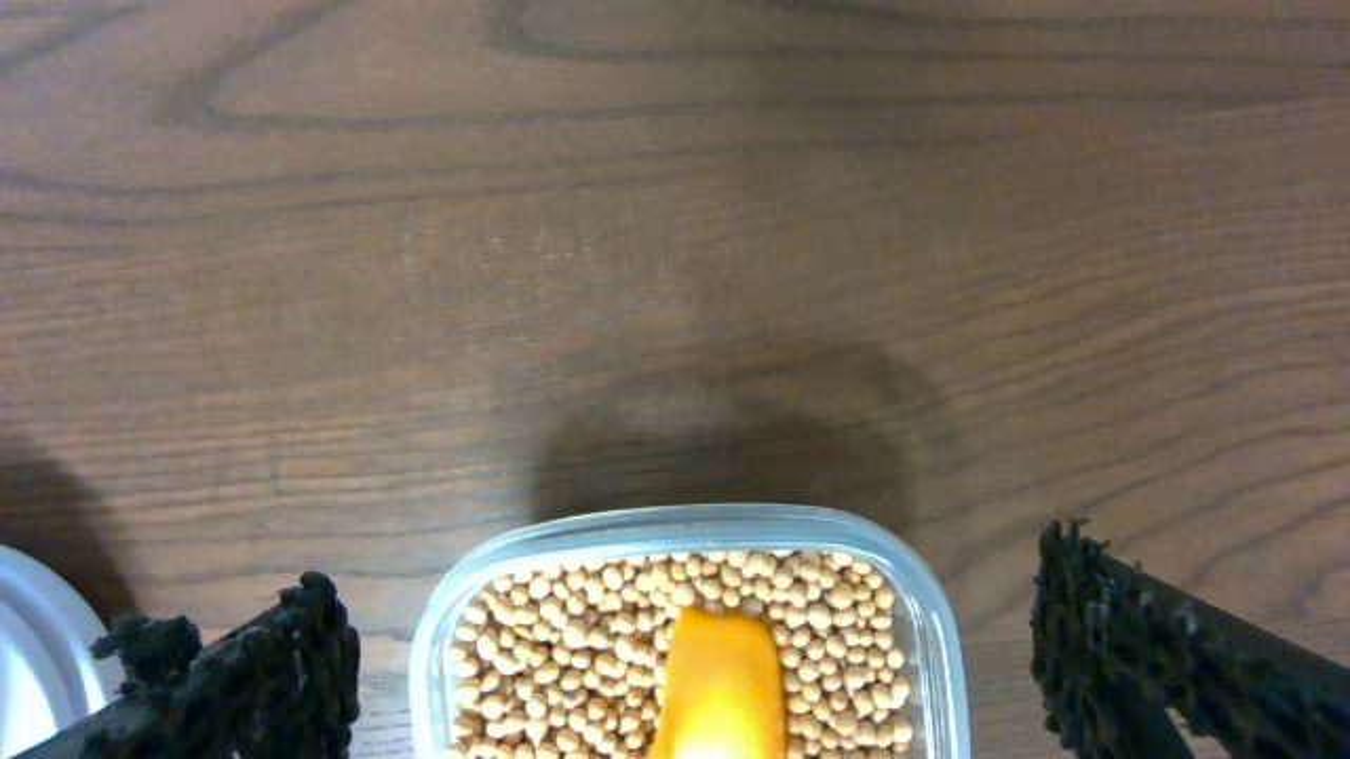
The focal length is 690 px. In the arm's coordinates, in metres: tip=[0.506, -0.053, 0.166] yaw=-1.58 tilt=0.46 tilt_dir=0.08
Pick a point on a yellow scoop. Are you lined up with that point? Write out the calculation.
Yellow scoop: pixel (724, 692)
Where the gripper would land: (687, 504)
Error right in the image ≈ 0.010 m
Error up in the image ≈ -0.051 m
Image right, in the arm's axes = (cos(yaw), sin(yaw)) = (cos(-1.58), sin(-1.58)) = (-0.009, -1.000)
Image up, in the arm's axes = (-sin(yaw), cos(yaw)) = (1.000, -0.009)
Move = error right × image right + error up × image up = 0.010 × (-0.009, -1.000) + (-0.051) × (1.000, -0.009) = (-0.051, -0.010) m
Target = tip + move = (0.506, -0.053) + (-0.051, -0.010) = (0.455, -0.063) m
Distance to move = √((-0.051)² + (-0.010)²) = 0.052 m
Lined up (within 0.02 m)? 0.052 ≥ 0.02, so no
